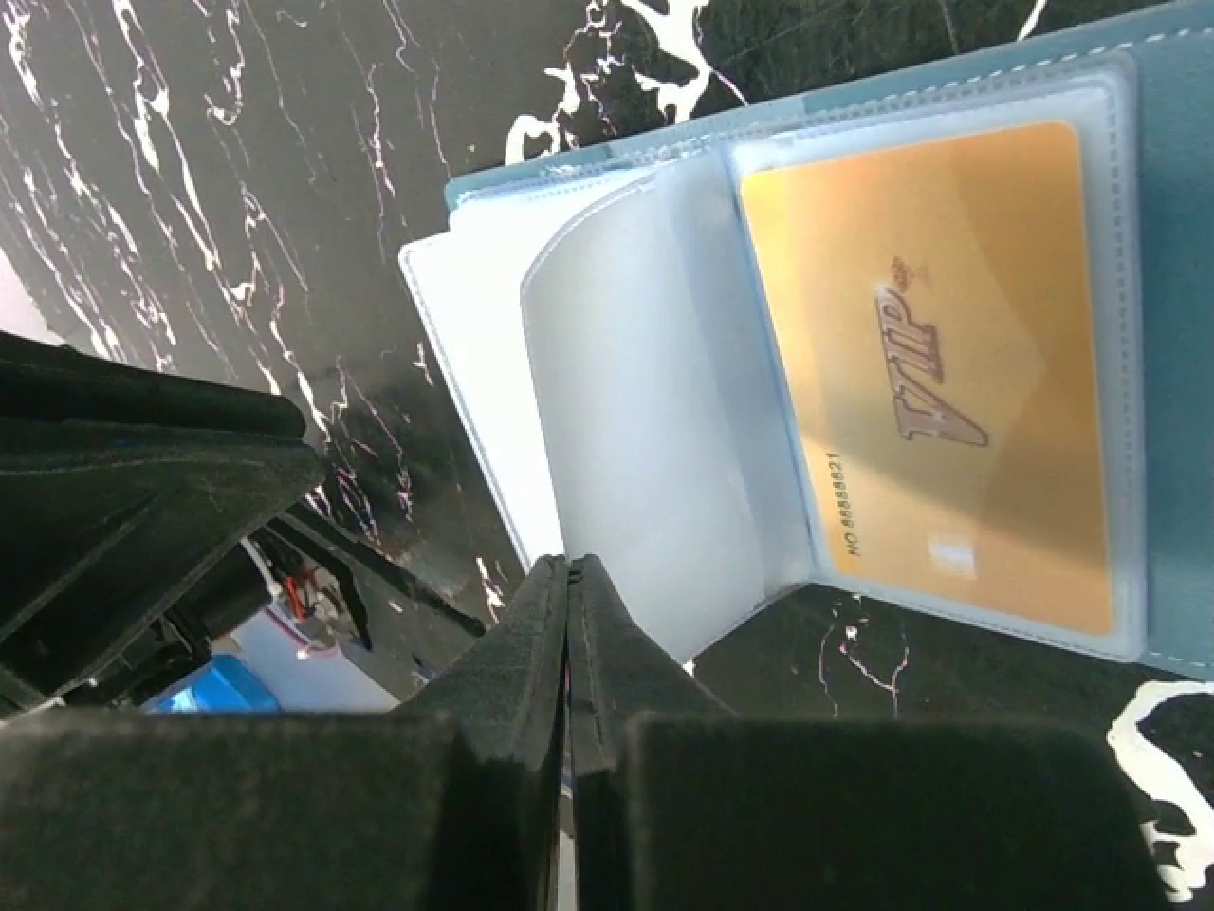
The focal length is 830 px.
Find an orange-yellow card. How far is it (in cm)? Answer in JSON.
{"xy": [920, 238], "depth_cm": 12.4}
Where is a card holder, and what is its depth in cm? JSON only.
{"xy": [640, 312], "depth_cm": 14.8}
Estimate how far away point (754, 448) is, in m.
0.167
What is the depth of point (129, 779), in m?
0.032
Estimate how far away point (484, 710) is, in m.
0.078
